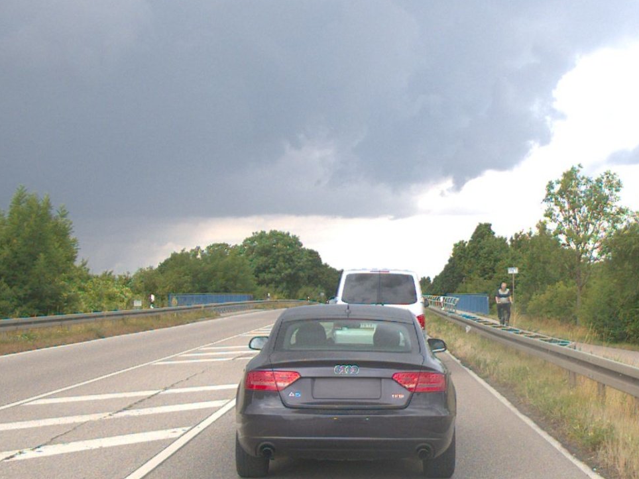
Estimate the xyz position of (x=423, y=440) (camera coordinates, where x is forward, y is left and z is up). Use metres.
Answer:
(7.90, -0.77, -1.43)

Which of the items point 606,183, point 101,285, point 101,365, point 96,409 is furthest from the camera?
point 101,285

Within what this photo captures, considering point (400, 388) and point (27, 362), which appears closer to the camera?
point (400, 388)

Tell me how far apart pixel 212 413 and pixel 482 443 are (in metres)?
4.17

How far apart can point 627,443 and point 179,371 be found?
1251 cm

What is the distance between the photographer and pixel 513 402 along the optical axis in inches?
598

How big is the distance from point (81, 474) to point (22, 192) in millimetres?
34754

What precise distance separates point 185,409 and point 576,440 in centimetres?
553

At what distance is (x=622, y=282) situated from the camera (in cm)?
3329

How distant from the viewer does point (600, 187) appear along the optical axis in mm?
41386

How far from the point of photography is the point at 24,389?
56.3 feet

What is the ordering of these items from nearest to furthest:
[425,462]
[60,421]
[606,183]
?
[425,462] < [60,421] < [606,183]

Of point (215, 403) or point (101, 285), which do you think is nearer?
point (215, 403)

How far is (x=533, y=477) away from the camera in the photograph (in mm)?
8794

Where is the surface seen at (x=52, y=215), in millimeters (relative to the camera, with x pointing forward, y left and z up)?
(42891, 10427, 878)

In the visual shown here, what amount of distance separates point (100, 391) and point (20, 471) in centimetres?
745

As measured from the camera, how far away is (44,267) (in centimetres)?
4127

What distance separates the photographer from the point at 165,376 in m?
19.7

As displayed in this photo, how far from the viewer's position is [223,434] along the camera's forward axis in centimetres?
1161

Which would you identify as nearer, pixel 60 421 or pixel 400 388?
pixel 400 388

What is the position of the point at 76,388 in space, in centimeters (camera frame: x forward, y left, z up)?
(1724, 384, -227)

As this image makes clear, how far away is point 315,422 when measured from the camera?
7.93m

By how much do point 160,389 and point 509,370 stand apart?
6.15m
